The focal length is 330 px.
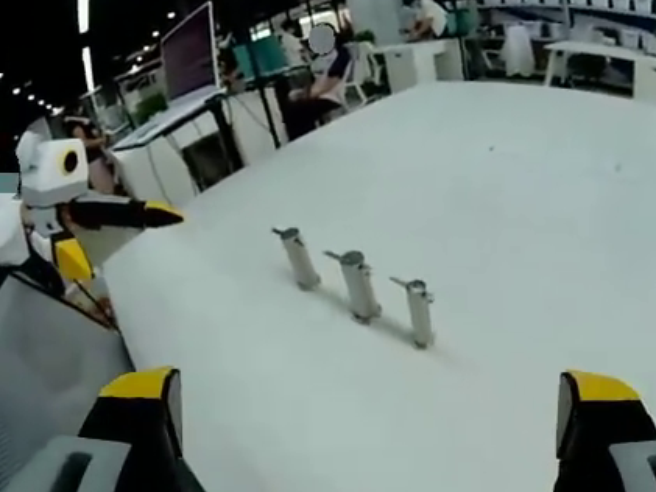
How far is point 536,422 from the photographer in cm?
16.1

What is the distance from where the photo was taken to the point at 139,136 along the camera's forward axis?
2.173 feet

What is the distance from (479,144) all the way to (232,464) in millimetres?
574

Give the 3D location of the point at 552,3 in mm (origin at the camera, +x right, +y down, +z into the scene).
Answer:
(3150, -3477, 2976)

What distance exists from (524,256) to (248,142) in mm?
2196

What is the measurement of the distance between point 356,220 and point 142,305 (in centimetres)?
30.7

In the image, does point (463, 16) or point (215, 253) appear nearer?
point (215, 253)

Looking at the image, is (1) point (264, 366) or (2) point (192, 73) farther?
(2) point (192, 73)

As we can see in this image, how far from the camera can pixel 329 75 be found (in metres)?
2.405

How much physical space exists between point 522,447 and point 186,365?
29.0cm

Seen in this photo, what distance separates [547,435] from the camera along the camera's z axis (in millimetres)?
150

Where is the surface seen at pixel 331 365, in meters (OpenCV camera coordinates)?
(0.002, 0.095, 0.253)

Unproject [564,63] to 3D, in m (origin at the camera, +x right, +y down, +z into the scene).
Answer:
(2.796, -2.184, 2.772)

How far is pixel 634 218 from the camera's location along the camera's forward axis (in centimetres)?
26.3

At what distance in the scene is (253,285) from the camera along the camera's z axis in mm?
365

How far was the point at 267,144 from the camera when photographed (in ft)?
7.326

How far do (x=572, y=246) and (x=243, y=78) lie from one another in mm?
2039

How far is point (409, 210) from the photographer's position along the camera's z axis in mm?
403

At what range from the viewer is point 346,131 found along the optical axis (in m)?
0.758

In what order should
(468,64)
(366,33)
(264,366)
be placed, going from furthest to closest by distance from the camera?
(366,33) > (468,64) > (264,366)

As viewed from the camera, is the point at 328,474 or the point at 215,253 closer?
the point at 328,474

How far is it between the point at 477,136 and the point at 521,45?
386.6cm

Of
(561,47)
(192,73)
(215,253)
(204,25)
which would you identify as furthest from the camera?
(561,47)
